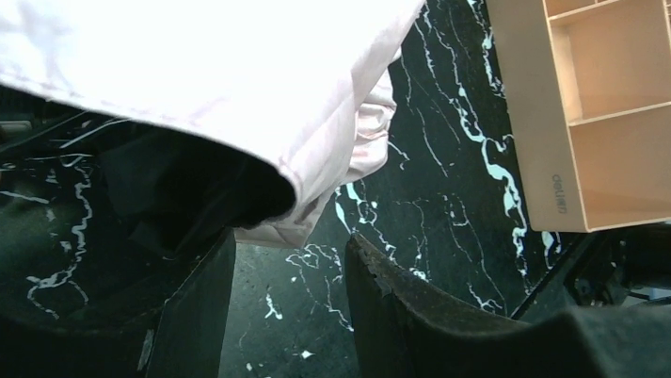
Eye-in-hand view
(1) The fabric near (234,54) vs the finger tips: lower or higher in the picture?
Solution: higher
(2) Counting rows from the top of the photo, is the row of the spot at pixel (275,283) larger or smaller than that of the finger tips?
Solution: larger
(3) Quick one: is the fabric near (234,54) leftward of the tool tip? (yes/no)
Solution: yes
